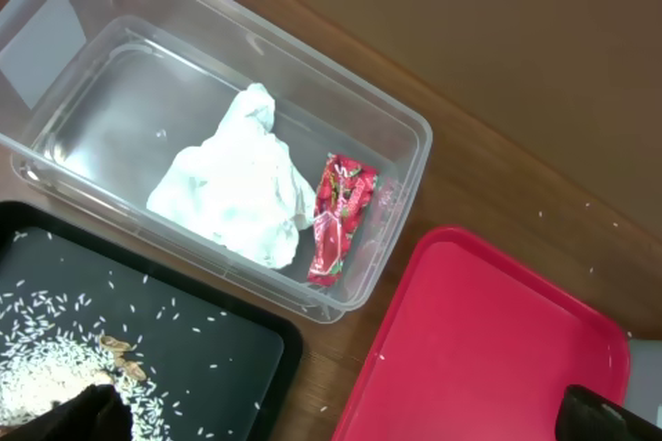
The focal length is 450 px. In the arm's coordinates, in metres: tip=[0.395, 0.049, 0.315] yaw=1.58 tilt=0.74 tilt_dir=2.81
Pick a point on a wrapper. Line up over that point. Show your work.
Wrapper: pixel (342, 214)
Going straight down, the gripper lands at: (234, 368)
Error right in the image ≈ 0.093 m
Error up in the image ≈ 0.148 m
Image right, in the arm's axes = (cos(yaw), sin(yaw)) = (cos(1.58), sin(1.58)) = (-0.009, 1.000)
Image up, in the arm's axes = (-sin(yaw), cos(yaw)) = (-1.000, -0.009)
Move = error right × image right + error up × image up = 0.093 × (-0.009, 1.000) + 0.148 × (-1.000, -0.009) = (-0.149, 0.092) m
New position = tip + move = (0.395, 0.049) + (-0.149, 0.092) = (0.246, 0.141) m
Length of the move = √((-0.149)² + 0.092²) = 0.175 m
Lined up to begin with (within 0.02 m)? 0.175 ≥ 0.02, so no
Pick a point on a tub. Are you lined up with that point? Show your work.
Tub: pixel (412, 132)
Going straight down, the gripper lands at: (234, 368)
Error right in the image ≈ 0.133 m
Error up in the image ≈ 0.204 m
Image right, in the arm's axes = (cos(yaw), sin(yaw)) = (cos(1.58), sin(1.58)) = (-0.009, 1.000)
Image up, in the arm's axes = (-sin(yaw), cos(yaw)) = (-1.000, -0.009)
Move = error right × image right + error up × image up = 0.133 × (-0.009, 1.000) + 0.204 × (-1.000, -0.009) = (-0.205, 0.131) m
New position = tip + move = (0.395, 0.049) + (-0.205, 0.131) = (0.190, 0.180) m
Length of the move = √((-0.205)² + 0.131²) = 0.243 m
Lined up (within 0.02 m)? 0.243 ≥ 0.02, so no
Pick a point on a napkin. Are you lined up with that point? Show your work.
Napkin: pixel (232, 187)
Going straight down, the gripper lands at: (234, 368)
Error right in the image ≈ -0.015 m
Error up in the image ≈ 0.155 m
Image right, in the arm's axes = (cos(yaw), sin(yaw)) = (cos(1.58), sin(1.58)) = (-0.009, 1.000)
Image up, in the arm's axes = (-sin(yaw), cos(yaw)) = (-1.000, -0.009)
Move = error right × image right + error up × image up = -0.015 × (-0.009, 1.000) + 0.155 × (-1.000, -0.009) = (-0.155, -0.016) m
New position = tip + move = (0.395, 0.049) + (-0.155, -0.016) = (0.240, 0.033) m
Length of the move = √((-0.155)² + (-0.016)²) = 0.156 m
Lined up (within 0.02 m)? 0.156 ≥ 0.02, so no
